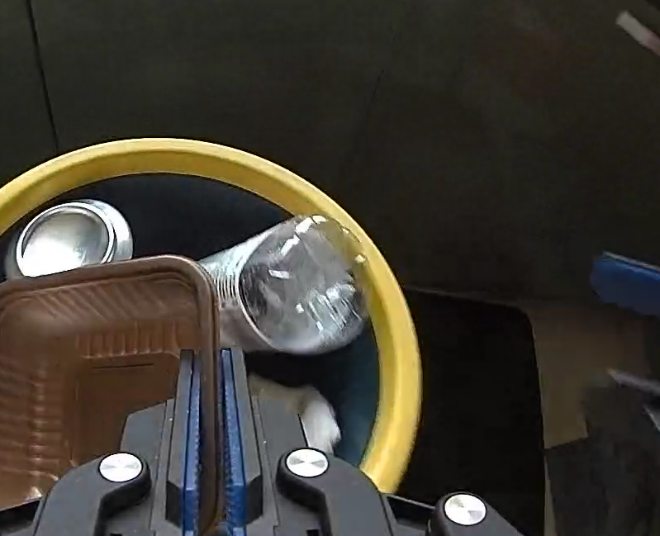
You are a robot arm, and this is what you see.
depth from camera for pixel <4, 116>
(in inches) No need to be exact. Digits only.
23
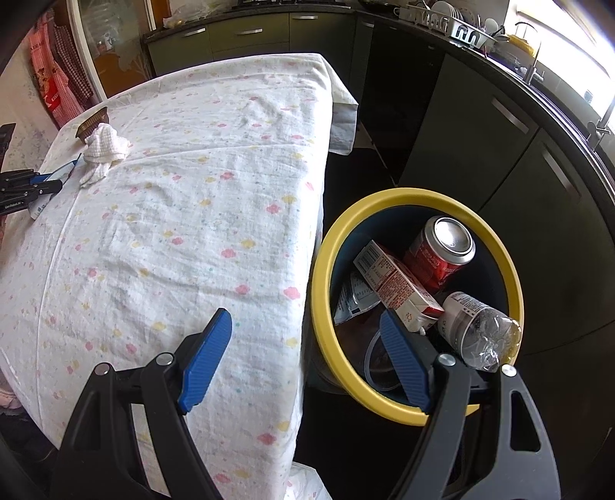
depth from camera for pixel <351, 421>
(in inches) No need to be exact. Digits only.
19
